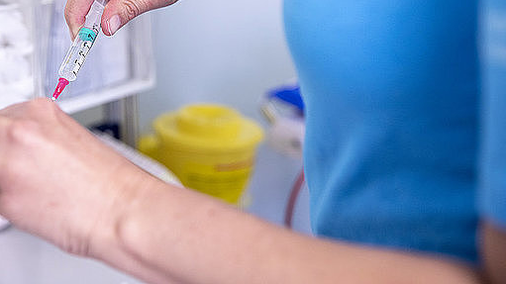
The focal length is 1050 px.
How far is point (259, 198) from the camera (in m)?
1.489
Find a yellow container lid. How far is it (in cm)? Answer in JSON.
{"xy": [208, 129], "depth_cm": 145.8}
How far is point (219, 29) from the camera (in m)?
1.598
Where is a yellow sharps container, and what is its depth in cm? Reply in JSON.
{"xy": [206, 148], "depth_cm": 143.9}
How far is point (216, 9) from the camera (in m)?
1.580
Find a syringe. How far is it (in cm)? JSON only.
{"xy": [81, 45], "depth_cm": 94.7}
